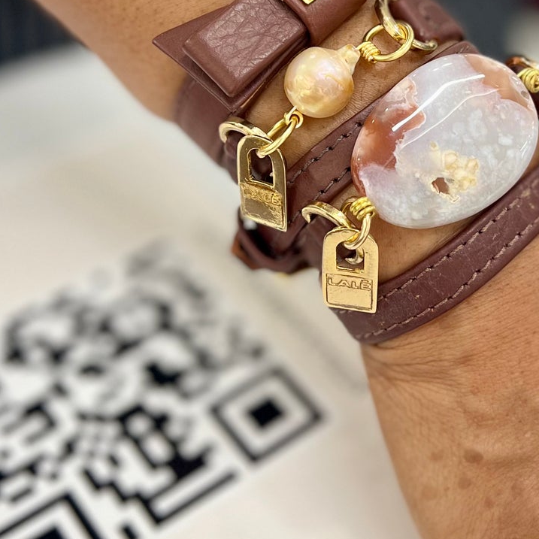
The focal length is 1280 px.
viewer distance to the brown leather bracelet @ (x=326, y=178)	0.228 m.
